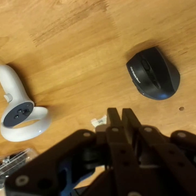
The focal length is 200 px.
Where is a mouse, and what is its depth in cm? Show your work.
Pixel: (153, 73)
Opposite edges: (135, 54), (172, 95)
Size in the image = √((172 - 135)² + (95 - 54)²) = 55 px
True size ≈ 9.4 cm
Distance from the camera = focal length · true size / size in the image = 200 · 9.4 / 55 = 34.2 cm
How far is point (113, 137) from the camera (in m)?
0.119
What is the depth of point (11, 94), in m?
0.359
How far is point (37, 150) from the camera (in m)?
0.485
